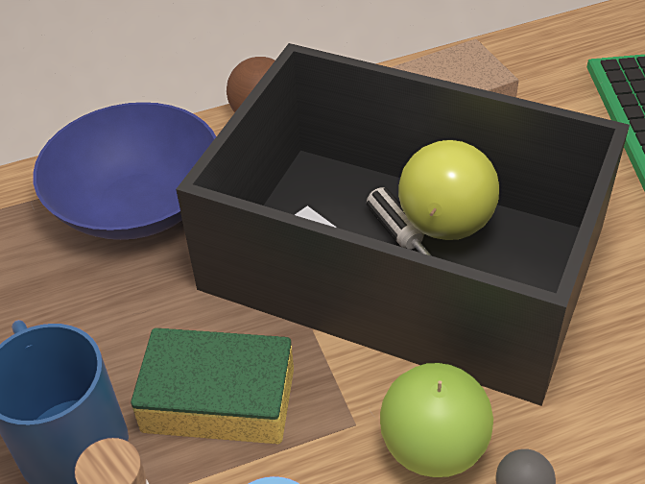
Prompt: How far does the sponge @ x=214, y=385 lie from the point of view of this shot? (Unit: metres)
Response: 0.691 metres

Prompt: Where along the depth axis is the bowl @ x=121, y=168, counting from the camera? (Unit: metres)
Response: 0.905 metres

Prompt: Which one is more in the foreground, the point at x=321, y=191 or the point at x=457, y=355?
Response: the point at x=457, y=355

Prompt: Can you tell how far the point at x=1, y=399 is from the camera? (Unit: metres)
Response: 0.666 metres

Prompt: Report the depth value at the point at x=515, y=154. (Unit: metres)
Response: 0.807 metres

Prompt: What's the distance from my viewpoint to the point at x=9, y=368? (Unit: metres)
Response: 0.667 metres

